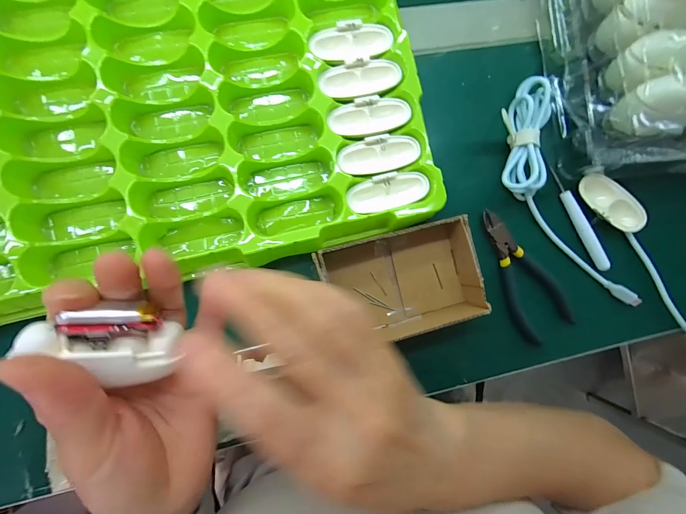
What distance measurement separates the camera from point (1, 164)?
8.13 inches

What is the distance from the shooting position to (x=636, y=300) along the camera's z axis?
28.3 centimetres

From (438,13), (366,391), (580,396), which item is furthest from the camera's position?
(580,396)

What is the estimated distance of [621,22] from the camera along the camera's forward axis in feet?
0.742

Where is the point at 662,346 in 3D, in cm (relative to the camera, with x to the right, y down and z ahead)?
(105.7, 29.6, 100.9)

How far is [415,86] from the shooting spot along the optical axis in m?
0.242

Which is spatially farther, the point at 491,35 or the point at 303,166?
the point at 491,35

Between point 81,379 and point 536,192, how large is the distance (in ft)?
1.099

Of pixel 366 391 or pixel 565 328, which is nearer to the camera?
pixel 366 391

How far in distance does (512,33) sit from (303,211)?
0.859 feet

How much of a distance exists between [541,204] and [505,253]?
5.9 centimetres

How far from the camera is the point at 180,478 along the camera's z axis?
0.511ft

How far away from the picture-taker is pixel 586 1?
0.250 meters

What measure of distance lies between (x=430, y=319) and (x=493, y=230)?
0.097 meters

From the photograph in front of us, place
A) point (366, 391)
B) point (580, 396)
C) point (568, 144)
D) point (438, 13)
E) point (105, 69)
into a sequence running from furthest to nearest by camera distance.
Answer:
point (580, 396)
point (438, 13)
point (568, 144)
point (105, 69)
point (366, 391)

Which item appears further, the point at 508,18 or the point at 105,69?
the point at 508,18

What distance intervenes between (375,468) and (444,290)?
17.4 centimetres

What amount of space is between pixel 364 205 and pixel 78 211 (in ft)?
0.725

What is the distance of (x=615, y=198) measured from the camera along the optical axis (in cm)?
27.4

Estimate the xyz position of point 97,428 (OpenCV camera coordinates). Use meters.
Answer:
(-0.100, 0.070, 0.125)

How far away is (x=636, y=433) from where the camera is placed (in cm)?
101.5

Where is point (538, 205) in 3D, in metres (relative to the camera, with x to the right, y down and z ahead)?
(0.178, -0.047, 0.277)

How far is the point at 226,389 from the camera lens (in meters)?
0.107
